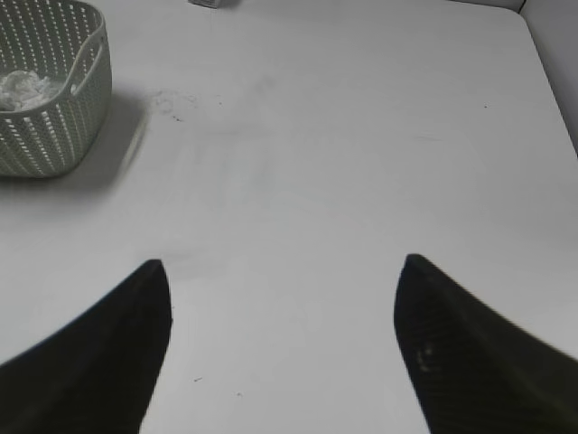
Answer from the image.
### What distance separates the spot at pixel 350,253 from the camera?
36.3 centimeters

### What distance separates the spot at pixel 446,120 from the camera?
46.1 centimeters

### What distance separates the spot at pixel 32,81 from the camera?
42.4 centimeters

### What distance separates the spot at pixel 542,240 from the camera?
37.9 centimeters

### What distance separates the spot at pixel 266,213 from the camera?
38.3 centimeters

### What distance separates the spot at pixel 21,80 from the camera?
41.5 centimeters

